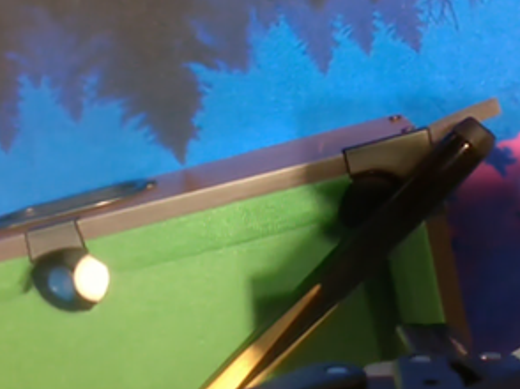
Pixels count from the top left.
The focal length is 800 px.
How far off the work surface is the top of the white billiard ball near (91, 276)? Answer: The top of the white billiard ball near (91, 276) is 55 mm above the work surface.
